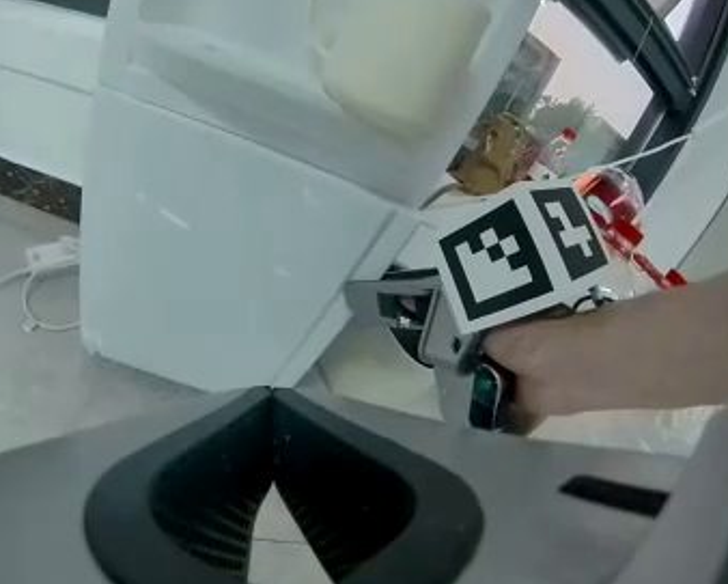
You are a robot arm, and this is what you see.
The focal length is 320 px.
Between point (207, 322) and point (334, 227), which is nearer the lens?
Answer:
point (334, 227)
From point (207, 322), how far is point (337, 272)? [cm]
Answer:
16.1
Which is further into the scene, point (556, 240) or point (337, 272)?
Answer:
point (337, 272)
